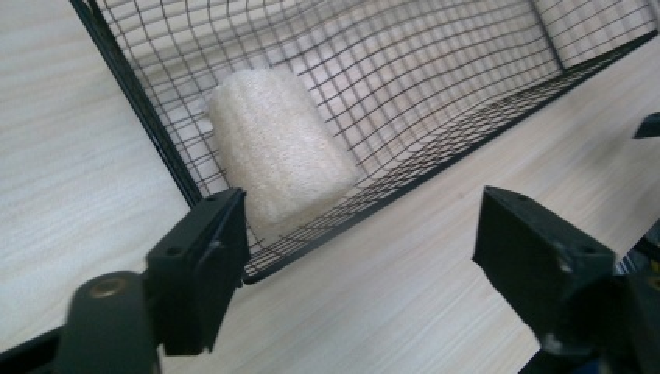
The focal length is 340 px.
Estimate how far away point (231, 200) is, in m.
0.091
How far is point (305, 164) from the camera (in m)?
0.162
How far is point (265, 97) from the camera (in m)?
0.168
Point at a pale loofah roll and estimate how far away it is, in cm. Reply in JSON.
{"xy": [277, 156], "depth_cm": 16.2}
